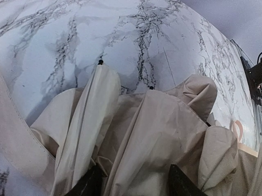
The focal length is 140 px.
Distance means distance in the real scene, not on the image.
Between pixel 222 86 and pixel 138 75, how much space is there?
18.5cm

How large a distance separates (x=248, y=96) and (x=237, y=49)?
28.3 centimetres

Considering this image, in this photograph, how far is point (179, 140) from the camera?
98 millimetres

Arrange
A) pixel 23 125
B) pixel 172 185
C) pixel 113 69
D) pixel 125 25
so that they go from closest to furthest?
pixel 172 185, pixel 23 125, pixel 113 69, pixel 125 25

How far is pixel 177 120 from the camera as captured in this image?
0.103m

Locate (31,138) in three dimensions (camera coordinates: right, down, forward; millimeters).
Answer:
(-85, 32, 91)

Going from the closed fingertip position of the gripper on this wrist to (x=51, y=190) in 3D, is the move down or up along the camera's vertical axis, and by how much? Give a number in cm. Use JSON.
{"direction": "down", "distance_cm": 1.8}

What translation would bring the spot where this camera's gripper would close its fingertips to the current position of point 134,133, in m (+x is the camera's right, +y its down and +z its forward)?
(0.000, -0.030, 0.001)

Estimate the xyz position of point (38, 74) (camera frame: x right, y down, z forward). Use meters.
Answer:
(-0.094, -0.026, 0.113)

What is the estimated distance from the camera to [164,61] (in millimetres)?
187

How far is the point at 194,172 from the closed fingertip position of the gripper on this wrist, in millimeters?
49

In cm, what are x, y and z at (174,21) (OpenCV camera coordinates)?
(8.9, -17.5, 26.2)

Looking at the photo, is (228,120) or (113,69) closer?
(113,69)

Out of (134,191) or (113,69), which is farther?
(113,69)

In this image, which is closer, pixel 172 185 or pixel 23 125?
pixel 172 185

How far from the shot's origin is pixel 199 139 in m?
0.102

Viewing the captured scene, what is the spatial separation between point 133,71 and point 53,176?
0.444 ft

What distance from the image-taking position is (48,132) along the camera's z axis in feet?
0.288

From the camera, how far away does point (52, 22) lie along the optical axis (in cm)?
14.3

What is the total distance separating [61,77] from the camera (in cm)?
12.2

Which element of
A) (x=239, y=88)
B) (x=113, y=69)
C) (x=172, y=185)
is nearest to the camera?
(x=172, y=185)

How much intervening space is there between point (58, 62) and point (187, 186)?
15.3cm

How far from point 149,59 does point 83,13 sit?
120 millimetres

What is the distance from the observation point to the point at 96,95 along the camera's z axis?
9.7 centimetres

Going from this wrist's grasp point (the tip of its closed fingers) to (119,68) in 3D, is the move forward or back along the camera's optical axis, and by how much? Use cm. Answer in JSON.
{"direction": "forward", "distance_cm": 5.9}

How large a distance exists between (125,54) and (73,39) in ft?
0.220

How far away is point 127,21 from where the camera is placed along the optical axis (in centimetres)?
19.5
